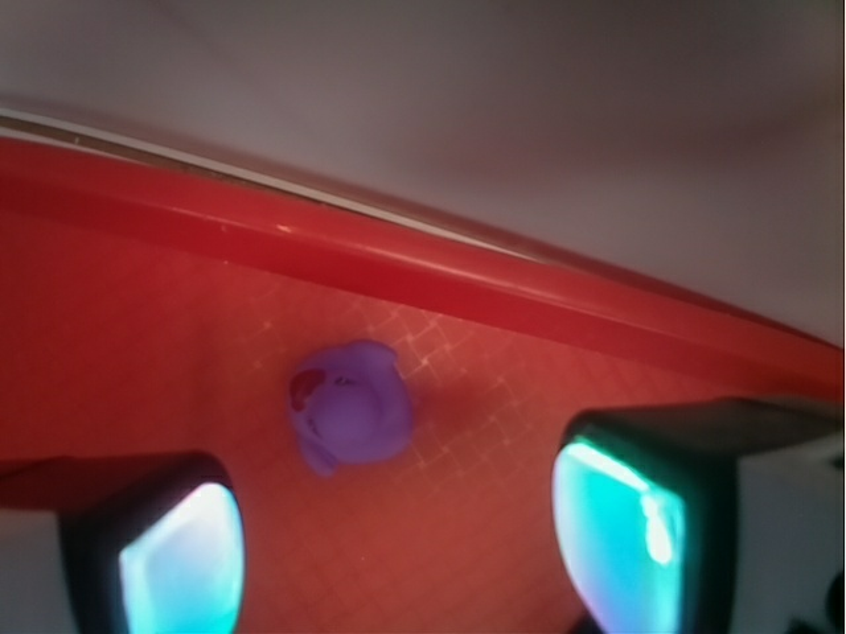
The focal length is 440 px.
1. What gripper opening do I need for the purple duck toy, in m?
Close to 0.040 m.
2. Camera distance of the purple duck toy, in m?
0.149 m from the camera.
